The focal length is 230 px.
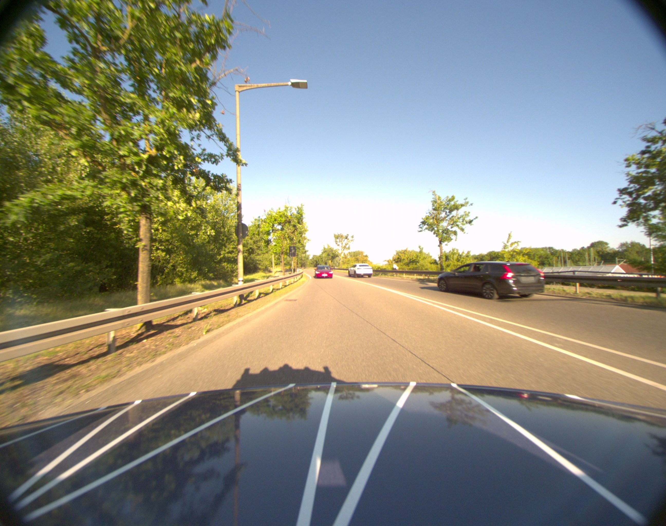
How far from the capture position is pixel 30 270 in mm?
7368

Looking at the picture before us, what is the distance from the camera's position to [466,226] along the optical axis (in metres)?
16.6

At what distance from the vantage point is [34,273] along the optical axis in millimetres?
7425

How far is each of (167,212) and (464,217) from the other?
17.8 m

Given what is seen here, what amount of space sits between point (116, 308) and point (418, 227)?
65.5 ft

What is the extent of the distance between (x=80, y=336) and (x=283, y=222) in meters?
13.6

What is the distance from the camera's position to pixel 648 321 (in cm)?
585

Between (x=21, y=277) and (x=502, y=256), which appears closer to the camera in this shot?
(x=21, y=277)

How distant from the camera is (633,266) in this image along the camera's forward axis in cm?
1080

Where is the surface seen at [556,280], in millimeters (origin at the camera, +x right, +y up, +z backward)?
(6551, -445, -6907)

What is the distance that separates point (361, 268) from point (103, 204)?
21.2m

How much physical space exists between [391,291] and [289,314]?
740 centimetres

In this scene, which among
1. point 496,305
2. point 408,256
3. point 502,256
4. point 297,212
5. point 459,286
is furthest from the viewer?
point 408,256

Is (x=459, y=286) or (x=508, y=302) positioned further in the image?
(x=459, y=286)

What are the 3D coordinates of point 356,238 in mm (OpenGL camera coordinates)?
(5145, 6226, -54368)

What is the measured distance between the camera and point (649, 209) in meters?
8.19

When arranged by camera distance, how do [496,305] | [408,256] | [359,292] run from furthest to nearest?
[408,256], [359,292], [496,305]

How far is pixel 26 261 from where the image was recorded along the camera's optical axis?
824 cm

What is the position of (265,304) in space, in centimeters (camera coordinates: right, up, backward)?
(-261, -149, -890)

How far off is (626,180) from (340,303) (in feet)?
35.7

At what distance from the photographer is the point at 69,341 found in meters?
2.93

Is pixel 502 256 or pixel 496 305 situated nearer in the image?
pixel 496 305

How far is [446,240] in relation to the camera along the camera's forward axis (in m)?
18.3
